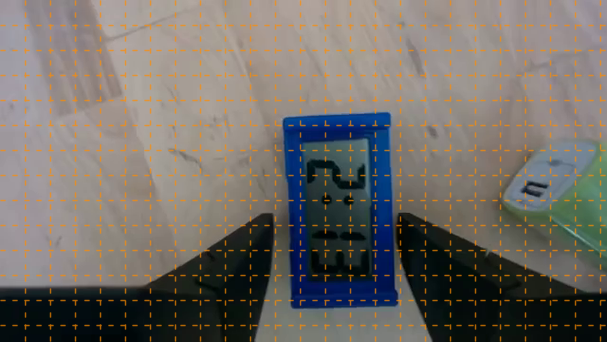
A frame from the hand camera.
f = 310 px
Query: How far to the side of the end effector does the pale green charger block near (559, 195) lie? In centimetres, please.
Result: right by 6.2 cm
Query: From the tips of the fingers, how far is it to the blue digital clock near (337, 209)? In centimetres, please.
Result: approx. 1.4 cm
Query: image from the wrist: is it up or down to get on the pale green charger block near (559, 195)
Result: up
